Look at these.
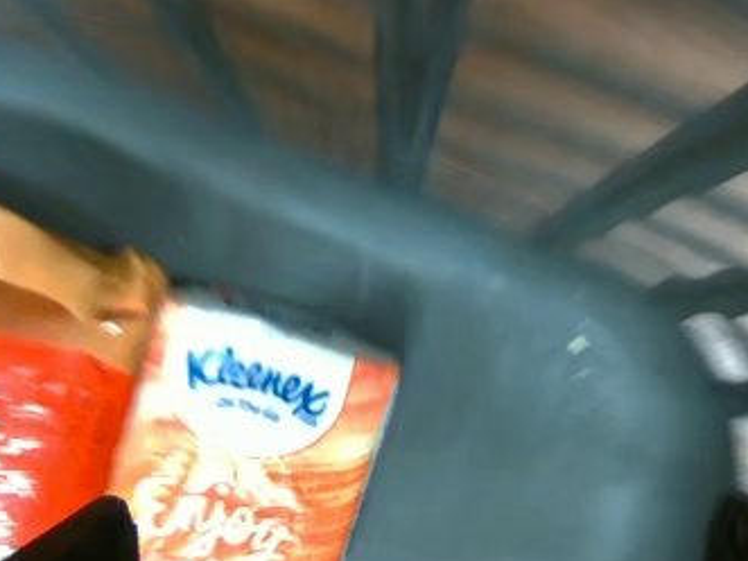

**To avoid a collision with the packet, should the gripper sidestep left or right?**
right

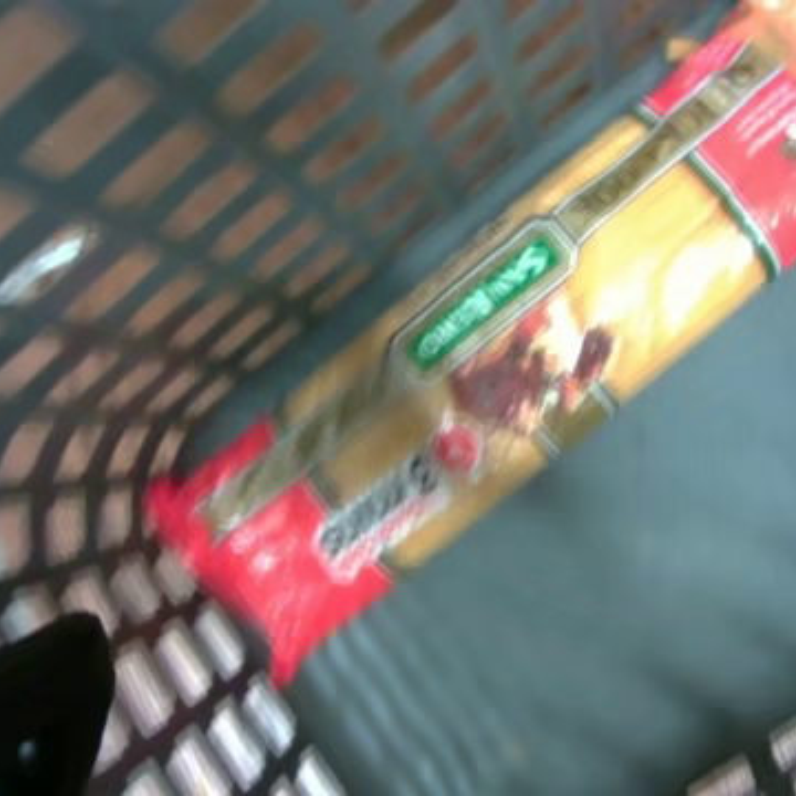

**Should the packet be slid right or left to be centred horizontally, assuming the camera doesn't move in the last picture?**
left

